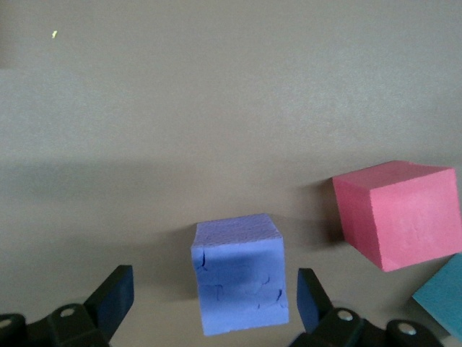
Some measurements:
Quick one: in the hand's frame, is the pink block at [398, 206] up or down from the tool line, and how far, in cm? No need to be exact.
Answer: Up by 4 centimetres.
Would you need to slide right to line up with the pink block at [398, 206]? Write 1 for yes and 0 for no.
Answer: 1
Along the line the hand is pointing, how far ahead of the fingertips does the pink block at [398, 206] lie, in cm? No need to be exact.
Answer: 2 centimetres.
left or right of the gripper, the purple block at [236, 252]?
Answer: Right.
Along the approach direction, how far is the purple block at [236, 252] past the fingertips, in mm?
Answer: 14 millimetres.
